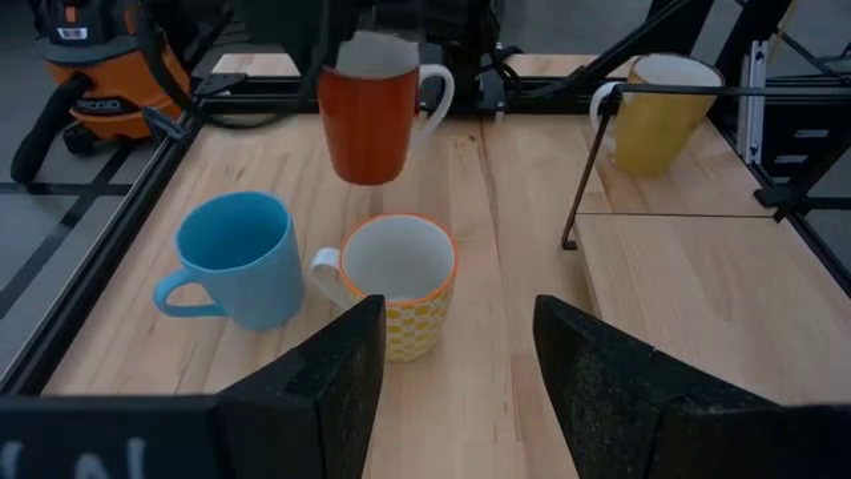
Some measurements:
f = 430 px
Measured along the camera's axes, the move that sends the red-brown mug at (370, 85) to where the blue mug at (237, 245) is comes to 5 inches left, 5 inches down and 1 inch forward.
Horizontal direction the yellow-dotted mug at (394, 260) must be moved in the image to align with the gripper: right.
